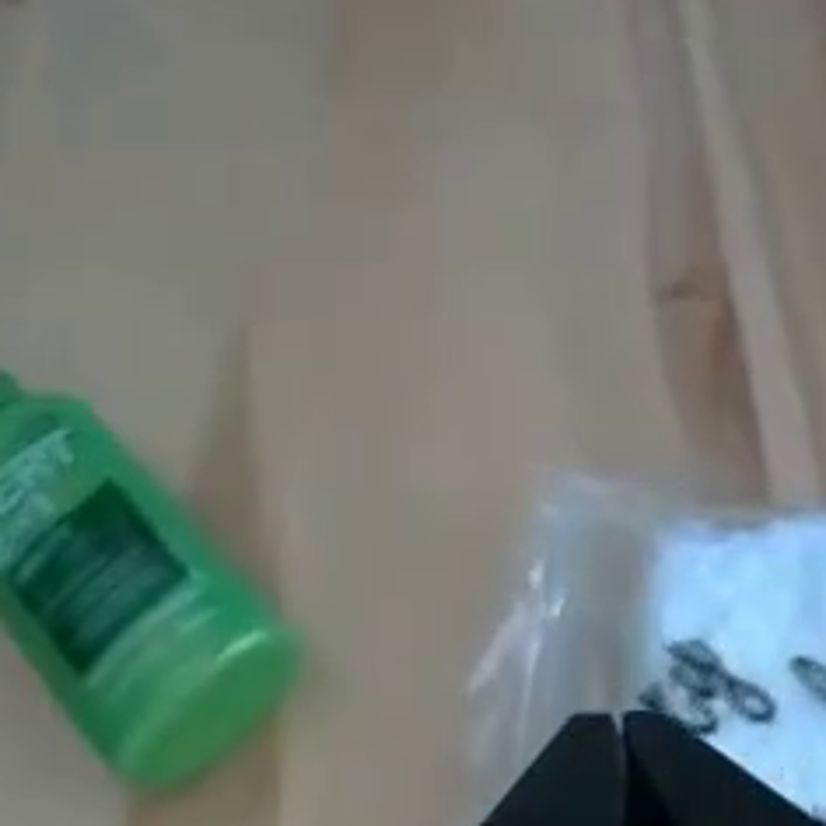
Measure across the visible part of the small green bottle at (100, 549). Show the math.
Real size ~ 3.7 cm
Endpoints: (9, 626), (170, 492)
Size in pixels = sqrt((170 - 9)**2 + (626 - 492)**2) = 209 px
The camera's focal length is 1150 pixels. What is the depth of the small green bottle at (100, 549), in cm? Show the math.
Depth = focal length * real size / size in pixels = 1150 * 3.7 / 209 = 20.4 cm
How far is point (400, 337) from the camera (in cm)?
23.6
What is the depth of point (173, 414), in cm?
24.2
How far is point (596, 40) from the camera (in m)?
0.257
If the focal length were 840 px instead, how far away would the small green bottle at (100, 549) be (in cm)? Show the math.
Depth = focal length * real size / size in pixels = 840 * 3.7 / 209 = 14.9 cm
